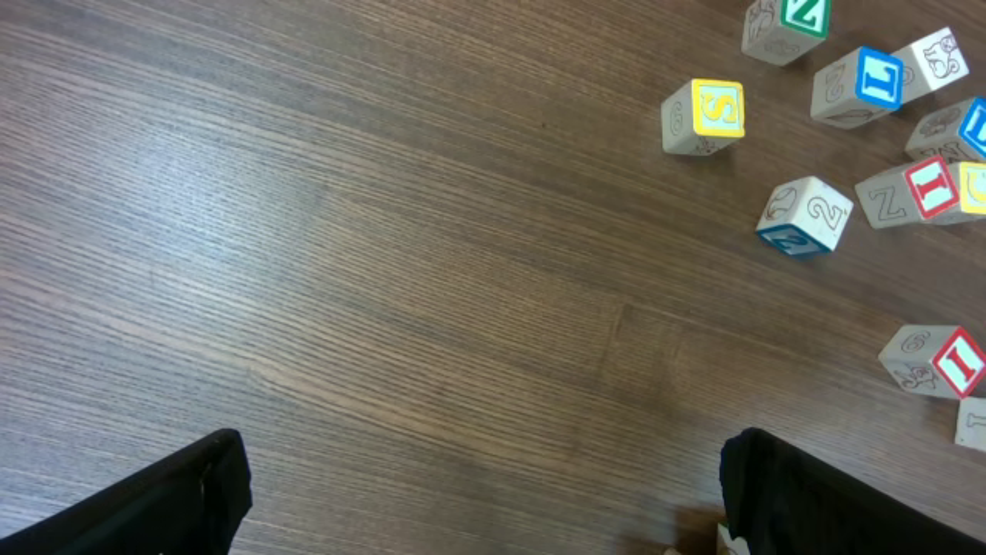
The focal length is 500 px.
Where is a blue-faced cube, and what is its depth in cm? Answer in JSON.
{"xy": [806, 213], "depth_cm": 26.0}
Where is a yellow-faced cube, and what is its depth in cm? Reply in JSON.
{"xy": [703, 114], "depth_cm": 25.2}
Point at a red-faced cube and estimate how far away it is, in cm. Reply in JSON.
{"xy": [932, 359], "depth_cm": 26.7}
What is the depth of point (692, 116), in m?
0.252
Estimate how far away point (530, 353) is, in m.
0.257
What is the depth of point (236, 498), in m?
0.092
